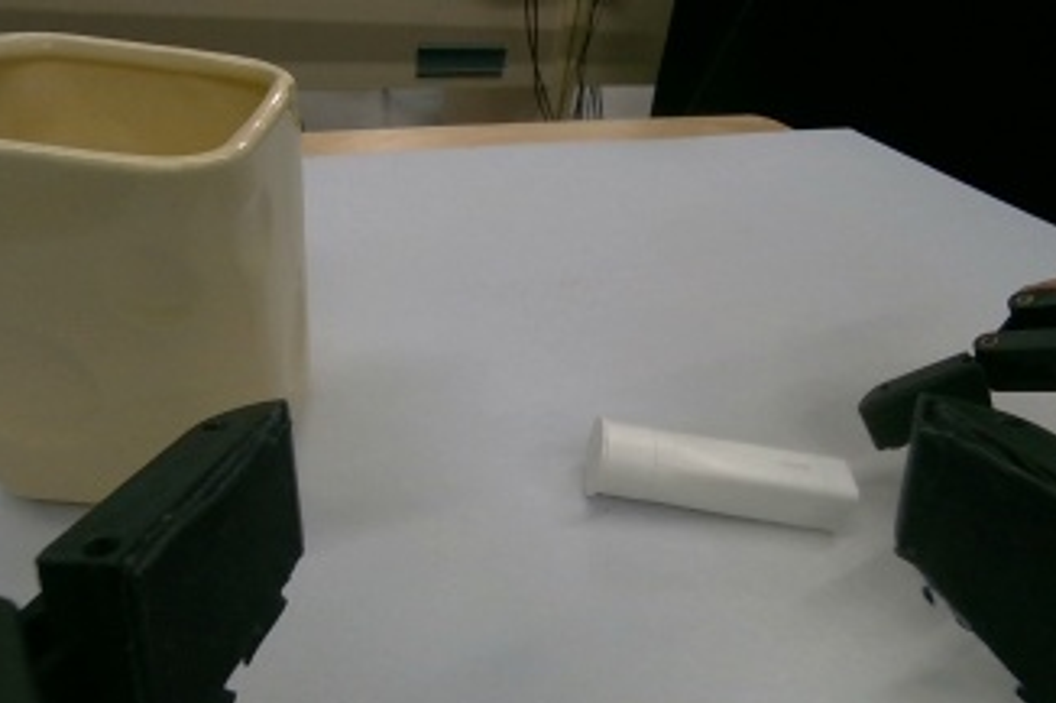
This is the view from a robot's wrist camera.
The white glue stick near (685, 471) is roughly 2.3 cm across.
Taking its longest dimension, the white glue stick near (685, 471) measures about 9.0 cm.
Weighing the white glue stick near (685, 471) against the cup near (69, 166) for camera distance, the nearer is the cup.
